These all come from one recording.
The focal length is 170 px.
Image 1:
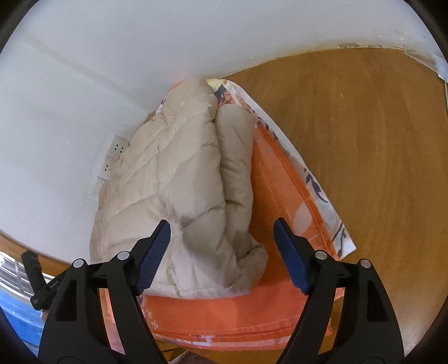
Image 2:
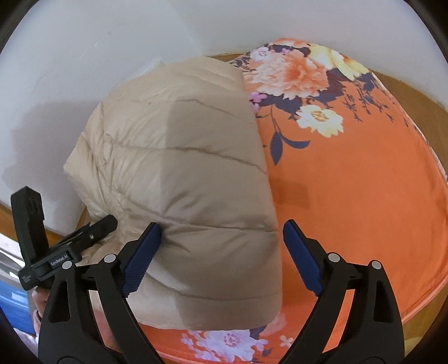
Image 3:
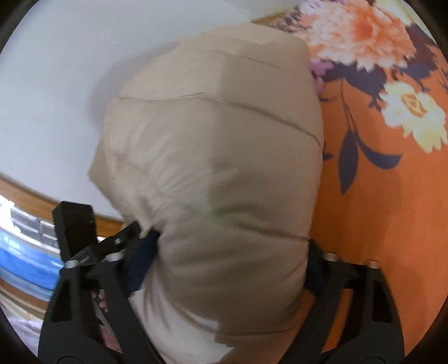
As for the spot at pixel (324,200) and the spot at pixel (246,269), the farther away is the spot at pixel (324,200).
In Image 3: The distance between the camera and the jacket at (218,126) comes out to 0.091m.
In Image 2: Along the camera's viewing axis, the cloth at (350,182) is 0.145m out.
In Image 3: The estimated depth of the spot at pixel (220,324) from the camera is 0.062m.
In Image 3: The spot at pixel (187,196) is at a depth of 0.092m.
